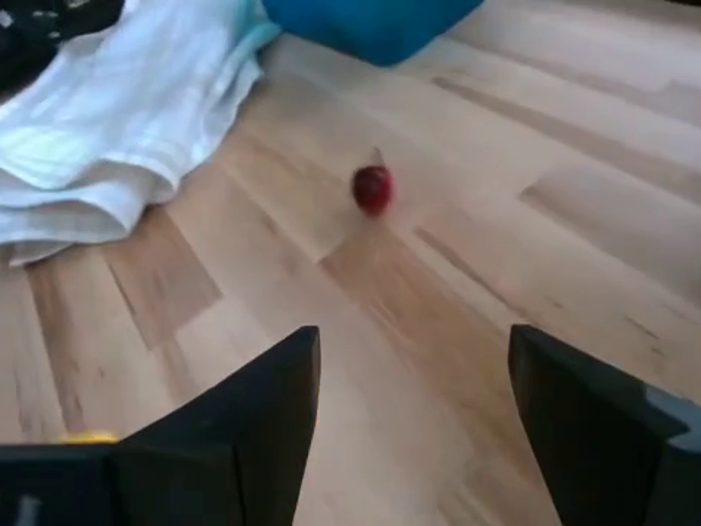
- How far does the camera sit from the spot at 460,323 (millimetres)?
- approximately 190 millimetres
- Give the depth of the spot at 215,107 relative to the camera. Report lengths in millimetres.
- approximately 325 millimetres
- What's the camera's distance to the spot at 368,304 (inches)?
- approximately 8.3 inches
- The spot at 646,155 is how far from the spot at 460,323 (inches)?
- approximately 4.9 inches
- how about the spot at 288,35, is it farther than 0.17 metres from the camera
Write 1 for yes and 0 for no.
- 1
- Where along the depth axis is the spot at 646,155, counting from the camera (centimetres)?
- approximately 21.6 centimetres
